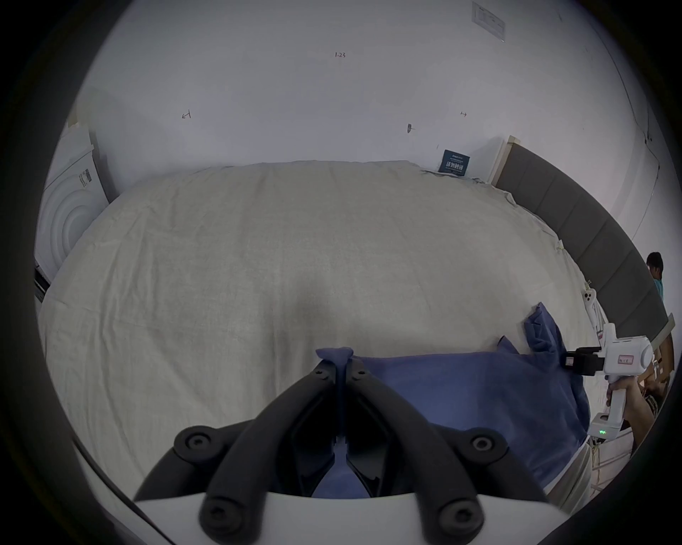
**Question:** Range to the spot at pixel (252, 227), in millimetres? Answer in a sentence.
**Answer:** Along the camera's viewing axis, the spot at pixel (252, 227) is 382 mm out.

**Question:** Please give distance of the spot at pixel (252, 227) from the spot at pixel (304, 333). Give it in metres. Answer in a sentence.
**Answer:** A straight line from the spot at pixel (252, 227) to the spot at pixel (304, 333) would be 0.256 m long.

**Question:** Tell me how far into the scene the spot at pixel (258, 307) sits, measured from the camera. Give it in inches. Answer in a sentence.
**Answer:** Measured from the camera, the spot at pixel (258, 307) is 10.4 in away.

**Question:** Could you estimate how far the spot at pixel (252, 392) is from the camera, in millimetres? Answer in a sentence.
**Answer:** The spot at pixel (252, 392) sits 192 mm from the camera.

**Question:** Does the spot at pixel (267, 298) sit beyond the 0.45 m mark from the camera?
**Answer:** no

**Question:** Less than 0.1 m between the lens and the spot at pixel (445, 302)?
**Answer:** no

